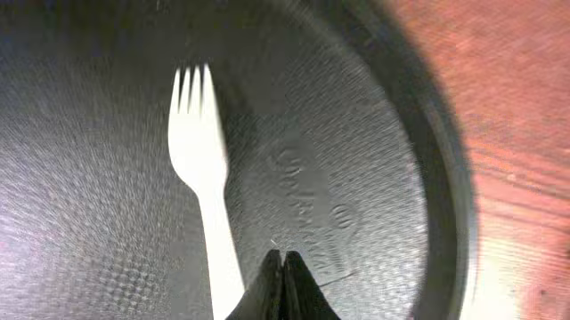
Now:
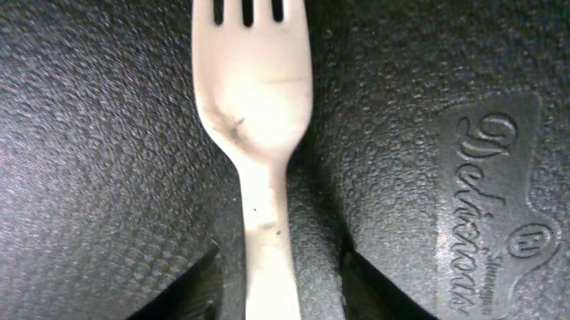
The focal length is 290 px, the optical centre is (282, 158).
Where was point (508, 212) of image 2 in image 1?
[321, 200]
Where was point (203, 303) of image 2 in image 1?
on the gripper
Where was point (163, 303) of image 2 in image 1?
on the gripper
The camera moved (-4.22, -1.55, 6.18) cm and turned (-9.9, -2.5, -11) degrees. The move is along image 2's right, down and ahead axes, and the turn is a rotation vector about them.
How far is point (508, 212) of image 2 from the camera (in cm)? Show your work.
Same point in image 1: (321, 200)
Lens distortion: small
Without the rotation = (321, 200) rotated by (9.9, 2.5, 11) degrees = (329, 158)
Disparity in x = 329 − 508 = -179 px
Pixels from centre = 329 − 282 = 47 px
Depth = (focal length × move right − pixels from centre × move ahead) ÷ disparity = (290 × (-4.22) − 47 × 6.18) ÷ (-179) = (-1223.8 − 290.46) ÷ (-179) = -1514.26 ÷ (-179) = 8.5 cm
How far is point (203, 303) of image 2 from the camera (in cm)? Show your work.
Same point in image 1: it moves with the camera, so can't triangulate
Depth ≈ 7.4 cm
